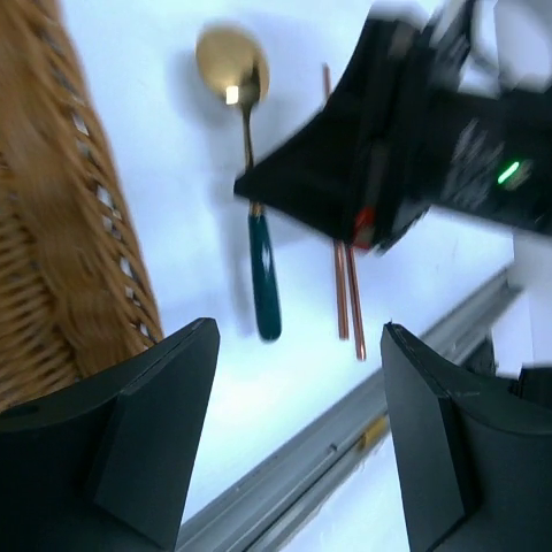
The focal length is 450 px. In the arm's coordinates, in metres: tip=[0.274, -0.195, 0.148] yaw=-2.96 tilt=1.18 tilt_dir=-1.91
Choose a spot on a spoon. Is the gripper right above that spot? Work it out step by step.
Spoon: pixel (230, 60)
Going straight down, the gripper lands at: (106, 318)
Gap right in the image ≈ 0.041 m
Gap up in the image ≈ 0.140 m
Image right, in the arm's axes = (cos(yaw), sin(yaw)) = (cos(-2.96), sin(-2.96)) = (-0.984, -0.181)
Image up, in the arm's axes = (-sin(yaw), cos(yaw)) = (0.181, -0.984)
Move = gap right * image right + gap up * image up = 0.041 * (-0.984, -0.181) + 0.140 * (0.181, -0.984) = (-0.015, -0.145) m
Target = tip + move = (0.274, -0.195) + (-0.015, -0.145) = (0.259, -0.340) m
Length of the move = sqrt((-0.015)^2 + (-0.145)^2) = 0.146 m
Lined up (within 0.02 m)? 0.146 >= 0.02, so no
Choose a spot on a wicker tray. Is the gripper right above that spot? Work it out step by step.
Wicker tray: pixel (50, 296)
Going straight down, the gripper lands at: (106, 318)
Gap right in the image ≈ -0.033 m
Gap up in the image ≈ 0.011 m
Image right, in the arm's axes = (cos(yaw), sin(yaw)) = (cos(-2.96), sin(-2.96)) = (-0.984, -0.181)
Image up, in the arm's axes = (-sin(yaw), cos(yaw)) = (0.181, -0.984)
Move = gap right * image right + gap up * image up = -0.033 * (-0.984, -0.181) + 0.011 * (0.181, -0.984) = (0.034, -0.005) m
Target = tip + move = (0.274, -0.195) + (0.034, -0.005) = (0.308, -0.200) m
Length of the move = sqrt(0.034^2 + (-0.005)^2) = 0.034 m
Lined up (within 0.02 m)? 0.034 >= 0.02, so no
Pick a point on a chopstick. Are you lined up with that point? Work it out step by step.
Chopstick: pixel (361, 351)
Going straight down, the gripper lands at: (106, 318)
Gap right in the image ≈ 0.232 m
Gap up in the image ≈ -0.036 m
Image right, in the arm's axes = (cos(yaw), sin(yaw)) = (cos(-2.96), sin(-2.96)) = (-0.984, -0.181)
Image up, in the arm's axes = (-sin(yaw), cos(yaw)) = (0.181, -0.984)
Move = gap right * image right + gap up * image up = 0.232 * (-0.984, -0.181) + (-0.036) * (0.181, -0.984) = (-0.235, -0.007) m
Target = tip + move = (0.274, -0.195) + (-0.235, -0.007) = (0.039, -0.202) m
Length of the move = sqrt((-0.235)^2 + (-0.007)^2) = 0.235 m
Lined up (within 0.02 m)? 0.235 >= 0.02, so no
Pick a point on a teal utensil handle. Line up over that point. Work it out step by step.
Teal utensil handle: pixel (261, 252)
Going straight down, the gripper lands at: (106, 318)
Gap right in the image ≈ 0.075 m
Gap up in the image ≈ 0.039 m
Image right, in the arm's axes = (cos(yaw), sin(yaw)) = (cos(-2.96), sin(-2.96)) = (-0.984, -0.181)
Image up, in the arm's axes = (-sin(yaw), cos(yaw)) = (0.181, -0.984)
Move = gap right * image right + gap up * image up = 0.075 * (-0.984, -0.181) + 0.039 * (0.181, -0.984) = (-0.067, -0.052) m
Target = tip + move = (0.274, -0.195) + (-0.067, -0.052) = (0.207, -0.247) m
Length of the move = sqrt((-0.067)^2 + (-0.052)^2) = 0.085 m
Already lined up (within 0.02 m)? 0.085 >= 0.02, so no
